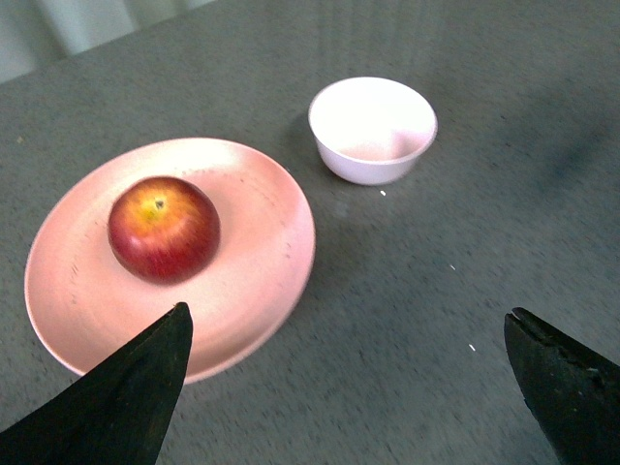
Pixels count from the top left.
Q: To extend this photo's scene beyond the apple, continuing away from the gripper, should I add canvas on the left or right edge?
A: Left.
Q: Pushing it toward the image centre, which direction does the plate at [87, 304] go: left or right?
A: Right.
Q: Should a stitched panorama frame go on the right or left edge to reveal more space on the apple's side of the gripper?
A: Left.
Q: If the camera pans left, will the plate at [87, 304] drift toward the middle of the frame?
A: Yes.
